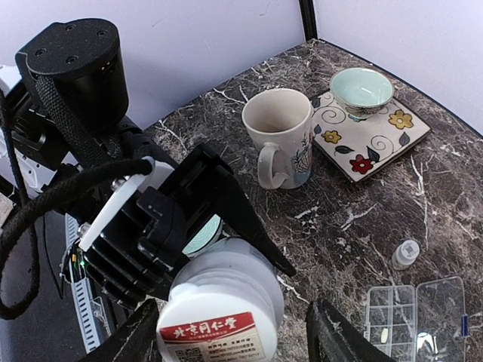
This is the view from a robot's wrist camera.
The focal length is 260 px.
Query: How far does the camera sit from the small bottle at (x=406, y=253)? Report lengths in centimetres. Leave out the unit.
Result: 26
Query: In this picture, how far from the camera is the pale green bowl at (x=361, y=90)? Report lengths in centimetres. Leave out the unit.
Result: 43
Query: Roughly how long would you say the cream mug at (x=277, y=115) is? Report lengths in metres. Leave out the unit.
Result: 0.14
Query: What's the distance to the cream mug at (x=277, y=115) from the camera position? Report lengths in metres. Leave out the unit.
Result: 0.36
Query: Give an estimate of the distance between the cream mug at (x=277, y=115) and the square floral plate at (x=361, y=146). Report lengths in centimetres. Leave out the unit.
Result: 17
